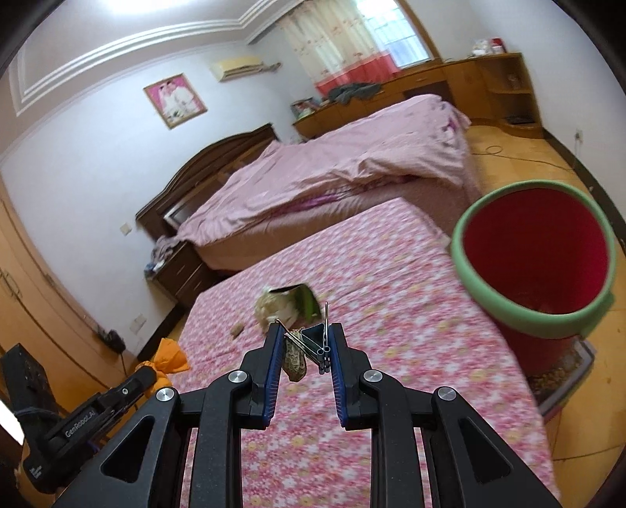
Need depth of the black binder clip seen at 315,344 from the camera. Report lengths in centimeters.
11.2 centimeters
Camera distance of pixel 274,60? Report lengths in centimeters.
288.1 centimeters
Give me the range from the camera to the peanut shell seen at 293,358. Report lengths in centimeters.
11.3 centimeters
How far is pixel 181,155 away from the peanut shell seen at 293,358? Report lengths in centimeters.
257.6 centimeters
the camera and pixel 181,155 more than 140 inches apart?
no
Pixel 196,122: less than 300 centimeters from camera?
yes
